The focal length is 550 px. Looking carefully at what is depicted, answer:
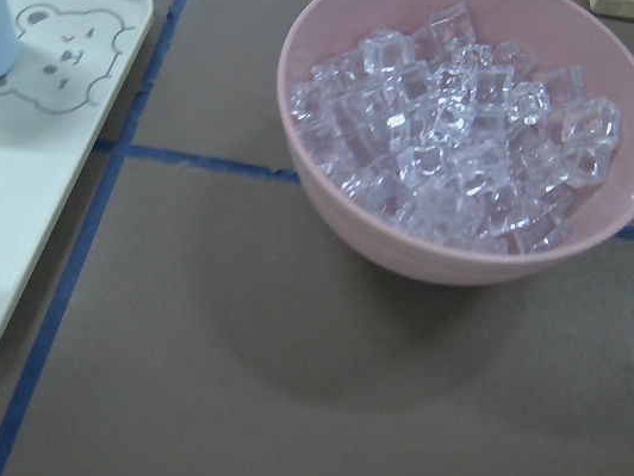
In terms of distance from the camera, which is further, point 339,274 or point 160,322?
point 339,274

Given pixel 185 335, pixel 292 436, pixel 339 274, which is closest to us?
pixel 292 436

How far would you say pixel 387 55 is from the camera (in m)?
0.339

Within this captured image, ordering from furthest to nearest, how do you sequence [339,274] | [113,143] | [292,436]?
[113,143] > [339,274] > [292,436]

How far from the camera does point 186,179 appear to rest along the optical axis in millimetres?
363

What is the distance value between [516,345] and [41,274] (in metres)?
0.282

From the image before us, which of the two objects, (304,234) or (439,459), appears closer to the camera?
(439,459)

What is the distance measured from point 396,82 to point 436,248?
0.435 feet

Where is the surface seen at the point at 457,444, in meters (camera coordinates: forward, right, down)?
(0.299, 0.074, 0.110)

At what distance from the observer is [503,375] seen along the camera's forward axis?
32.1cm

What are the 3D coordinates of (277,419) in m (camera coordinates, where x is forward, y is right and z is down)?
(0.296, -0.021, 0.096)

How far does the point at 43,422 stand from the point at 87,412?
0.022 m

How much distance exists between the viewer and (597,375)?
325 mm

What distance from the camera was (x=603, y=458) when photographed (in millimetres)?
302

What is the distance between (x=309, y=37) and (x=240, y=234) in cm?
12.5

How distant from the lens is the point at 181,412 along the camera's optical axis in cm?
29.3

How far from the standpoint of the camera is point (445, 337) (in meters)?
0.329

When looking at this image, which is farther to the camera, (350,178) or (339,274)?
(339,274)

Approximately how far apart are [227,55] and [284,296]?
0.658 feet

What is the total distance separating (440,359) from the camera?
0.322 meters

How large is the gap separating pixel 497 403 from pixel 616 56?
0.681ft

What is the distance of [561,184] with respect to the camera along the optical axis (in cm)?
30.9

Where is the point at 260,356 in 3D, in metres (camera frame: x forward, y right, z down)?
(0.312, -0.032, 0.066)
